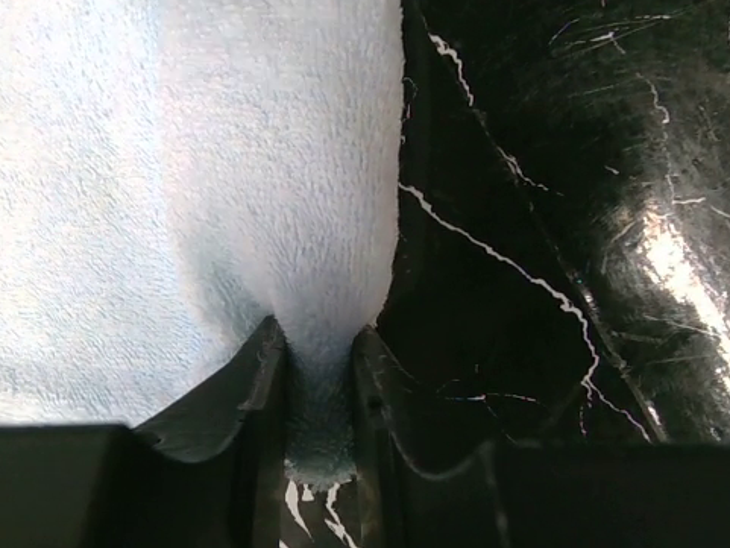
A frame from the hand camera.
Need depth of the surface at [597, 233] from the camera.

Seen from the camera, the surface at [597, 233] lies at a depth of 5.3 inches.

Estimate how far from the lens the surface at [280, 58] is.

The surface at [280, 58] appears at a camera distance of 5.3 inches.

What's the z-distance of the surface at [594, 427] from the camera?

Relative to the camera, the surface at [594, 427] sits at a depth of 5.5 inches.

Of the surface at [12, 207] and the surface at [541, 396], which one is farther from the camera?

Given the surface at [541, 396] and the surface at [12, 207], the farther one from the lens is the surface at [12, 207].

So how far away from us is the surface at [647, 293] in this picture?

Along the camera's viewing axis, the surface at [647, 293] is 5.2 inches out.

